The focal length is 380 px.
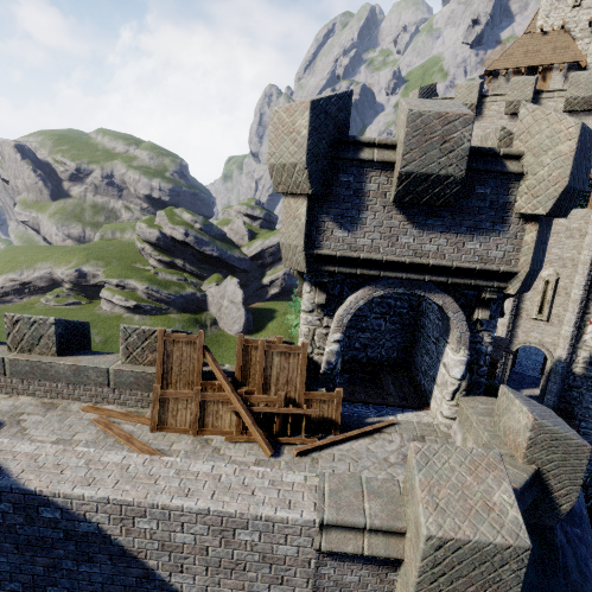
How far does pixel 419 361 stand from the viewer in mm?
12638

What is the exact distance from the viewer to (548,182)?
7.61 metres

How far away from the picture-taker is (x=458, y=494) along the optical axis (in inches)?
198

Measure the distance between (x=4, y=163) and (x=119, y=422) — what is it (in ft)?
321

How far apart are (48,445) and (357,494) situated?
529cm

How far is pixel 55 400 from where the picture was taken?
9996 mm

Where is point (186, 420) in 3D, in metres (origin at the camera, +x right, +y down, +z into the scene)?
(-2.53, 2.91, 8.97)

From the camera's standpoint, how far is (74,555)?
19.5 feet

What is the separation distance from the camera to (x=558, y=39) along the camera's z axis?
2954 centimetres

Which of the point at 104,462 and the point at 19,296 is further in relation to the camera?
the point at 19,296

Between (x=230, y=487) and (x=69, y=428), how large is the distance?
16.7 ft

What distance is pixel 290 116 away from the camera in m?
8.07

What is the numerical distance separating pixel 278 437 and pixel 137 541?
3687mm

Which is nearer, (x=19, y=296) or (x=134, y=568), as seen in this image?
(x=134, y=568)

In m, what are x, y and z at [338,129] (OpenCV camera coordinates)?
(0.94, -3.58, 8.21)

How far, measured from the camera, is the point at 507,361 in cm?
2109

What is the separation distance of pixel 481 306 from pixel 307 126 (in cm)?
579

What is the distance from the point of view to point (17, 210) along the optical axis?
8086 cm

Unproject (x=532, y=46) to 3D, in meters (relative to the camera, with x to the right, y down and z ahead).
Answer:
(19.29, -20.31, 30.38)

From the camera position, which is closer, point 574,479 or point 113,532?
point 113,532

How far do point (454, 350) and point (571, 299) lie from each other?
13.9 m

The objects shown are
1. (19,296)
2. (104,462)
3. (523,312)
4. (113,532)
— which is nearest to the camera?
(113,532)

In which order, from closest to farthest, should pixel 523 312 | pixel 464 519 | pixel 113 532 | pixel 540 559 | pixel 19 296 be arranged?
pixel 464 519 < pixel 113 532 < pixel 540 559 < pixel 523 312 < pixel 19 296
